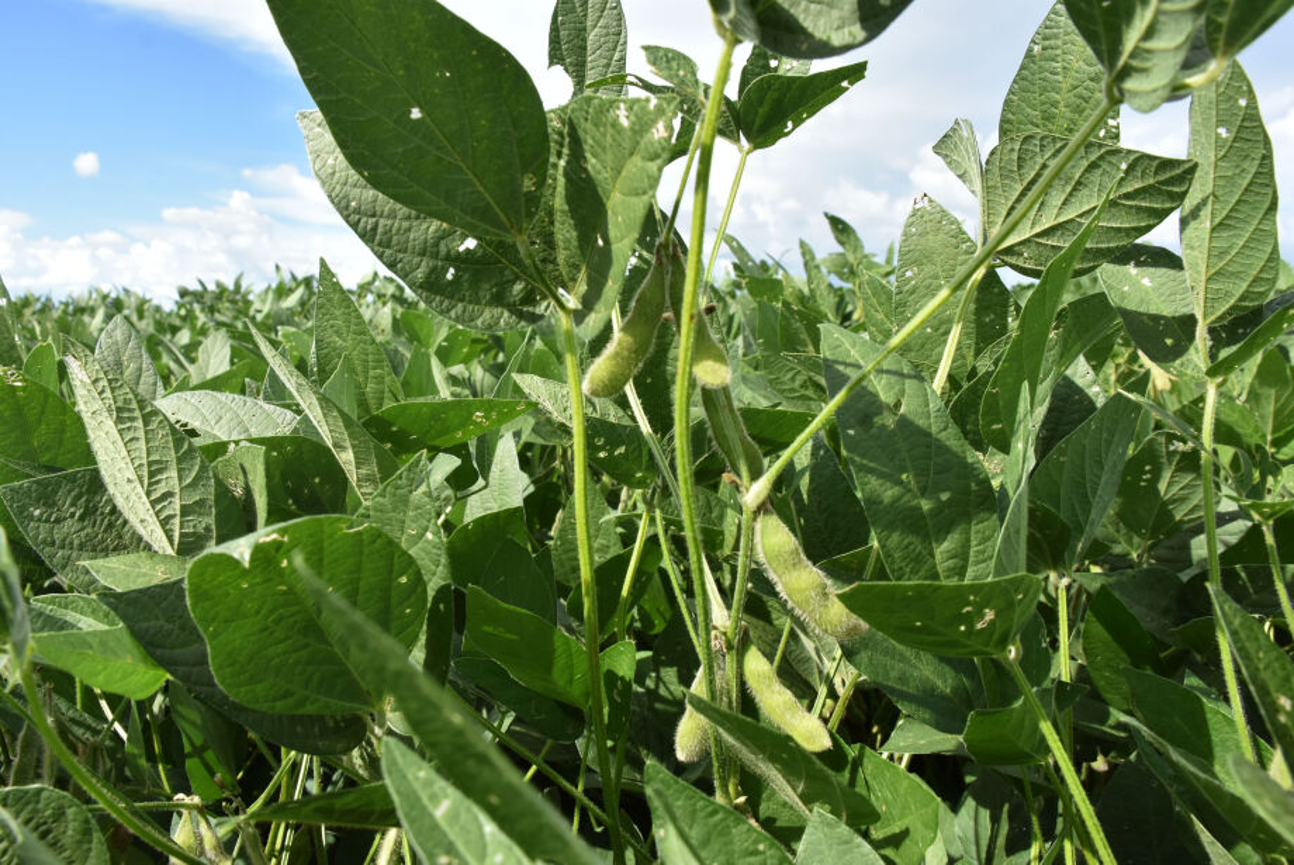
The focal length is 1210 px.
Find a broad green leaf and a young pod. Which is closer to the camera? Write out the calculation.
Broad green leaf: at (1230, 200), depth: about 46.8 cm
Young pod: at (629, 338), depth: about 36.8 cm
Comparison: 36.8 < 46.8
Closer to the camera: young pod
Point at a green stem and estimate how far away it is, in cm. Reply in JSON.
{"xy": [685, 391], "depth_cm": 33.3}
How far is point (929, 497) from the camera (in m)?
0.383
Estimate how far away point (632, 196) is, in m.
0.345
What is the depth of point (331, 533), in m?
0.326
